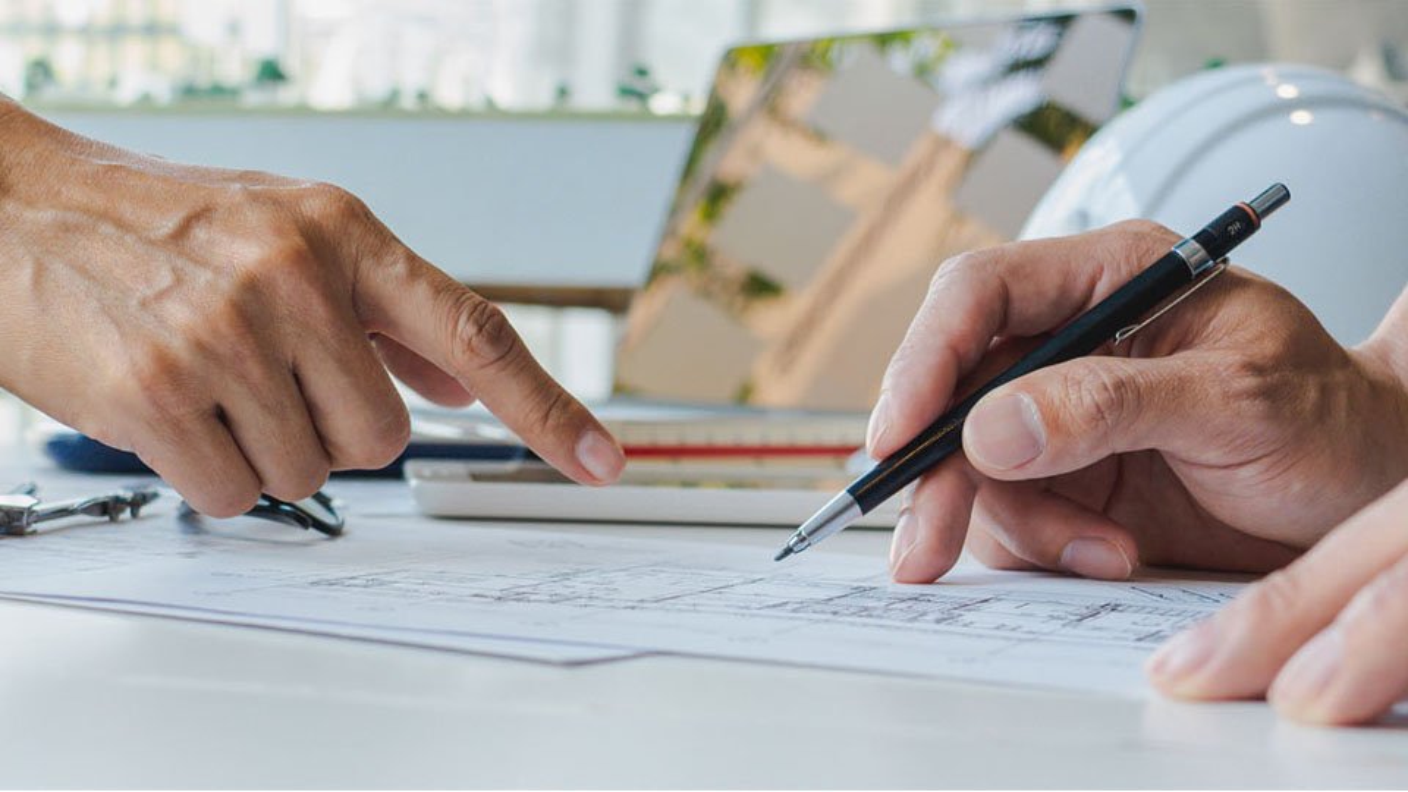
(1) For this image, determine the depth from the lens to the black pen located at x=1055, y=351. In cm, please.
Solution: The black pen located at x=1055, y=351 sits 50.1 centimetres from the camera.
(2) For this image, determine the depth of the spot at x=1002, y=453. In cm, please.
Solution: The spot at x=1002, y=453 sits 47.8 centimetres from the camera.
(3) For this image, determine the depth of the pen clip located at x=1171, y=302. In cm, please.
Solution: The pen clip located at x=1171, y=302 sits 50.6 centimetres from the camera.
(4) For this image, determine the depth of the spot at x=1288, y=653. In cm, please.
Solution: The spot at x=1288, y=653 sits 38.5 centimetres from the camera.
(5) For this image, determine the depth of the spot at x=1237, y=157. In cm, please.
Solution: The spot at x=1237, y=157 sits 66.1 centimetres from the camera.
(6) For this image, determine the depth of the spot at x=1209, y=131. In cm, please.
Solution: The spot at x=1209, y=131 sits 67.5 centimetres from the camera.
